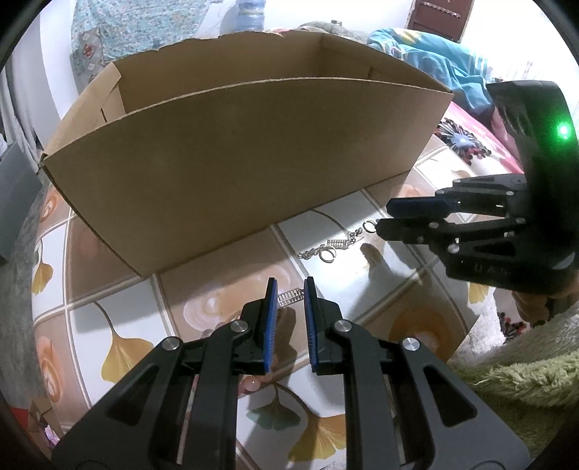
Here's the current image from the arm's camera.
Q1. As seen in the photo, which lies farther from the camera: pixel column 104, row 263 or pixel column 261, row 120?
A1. pixel column 104, row 263

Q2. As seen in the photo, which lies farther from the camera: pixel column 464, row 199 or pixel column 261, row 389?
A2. pixel column 464, row 199

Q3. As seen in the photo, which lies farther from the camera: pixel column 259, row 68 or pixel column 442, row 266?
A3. pixel column 259, row 68

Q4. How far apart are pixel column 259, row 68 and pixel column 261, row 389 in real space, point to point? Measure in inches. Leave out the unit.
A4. 13.7

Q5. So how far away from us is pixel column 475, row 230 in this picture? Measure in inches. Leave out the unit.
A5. 3.7

